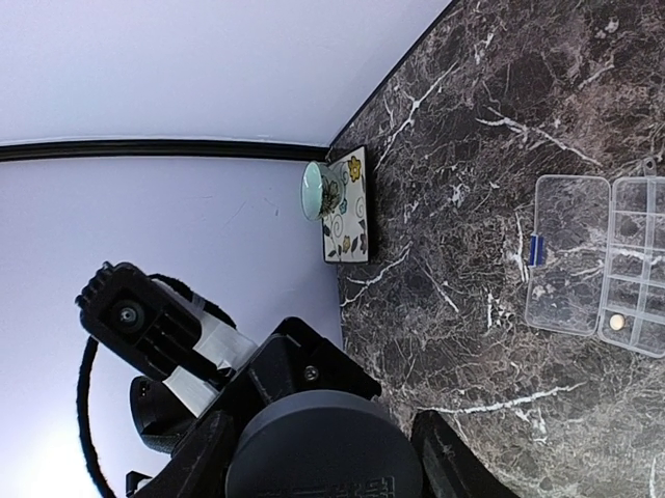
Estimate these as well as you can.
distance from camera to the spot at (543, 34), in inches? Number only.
10.2
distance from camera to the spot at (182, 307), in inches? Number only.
5.9
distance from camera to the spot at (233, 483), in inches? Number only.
2.7
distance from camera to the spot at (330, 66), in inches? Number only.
21.8
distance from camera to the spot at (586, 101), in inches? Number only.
9.1
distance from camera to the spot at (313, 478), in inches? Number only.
2.9
